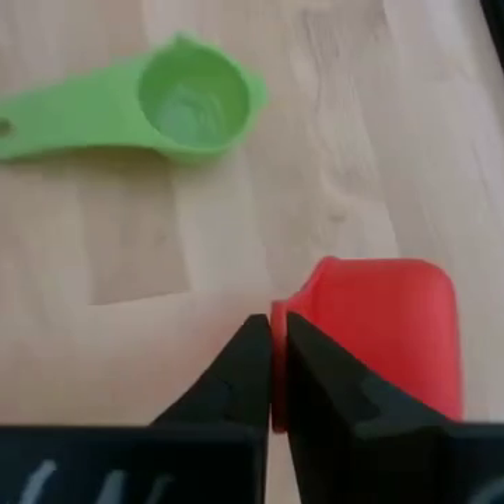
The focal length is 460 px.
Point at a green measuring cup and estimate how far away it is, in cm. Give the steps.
Position in the image: (172, 102)
Edges: (9, 97), (266, 99)
Size in the image = sqrt((266 - 9)^2 + (99 - 97)^2) = 257 px
Actual size ≈ 12.0 cm
Distance from the camera = focal length * actual size / size in the image = 460 * 12.0 / 257 = 21.5 cm
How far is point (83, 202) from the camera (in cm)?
21.3
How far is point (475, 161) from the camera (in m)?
0.329
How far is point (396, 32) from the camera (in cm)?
33.2
